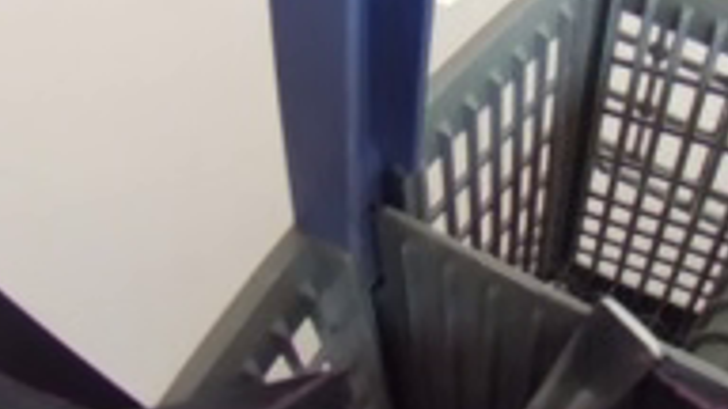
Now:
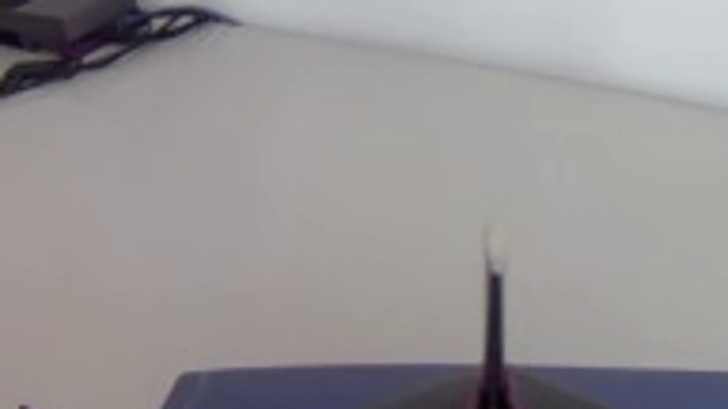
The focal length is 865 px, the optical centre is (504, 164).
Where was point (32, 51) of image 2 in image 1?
out of view
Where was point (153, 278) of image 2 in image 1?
out of view
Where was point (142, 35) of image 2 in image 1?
out of view
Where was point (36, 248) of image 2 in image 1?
out of view
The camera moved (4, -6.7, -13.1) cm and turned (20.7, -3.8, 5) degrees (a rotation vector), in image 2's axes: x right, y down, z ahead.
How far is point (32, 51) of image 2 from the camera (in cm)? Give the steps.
In image 1: out of view, so can't triangulate
Depth ≈ 97.1 cm
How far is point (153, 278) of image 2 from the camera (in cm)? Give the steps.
In image 1: out of view, so can't triangulate
Depth ≈ 56.3 cm
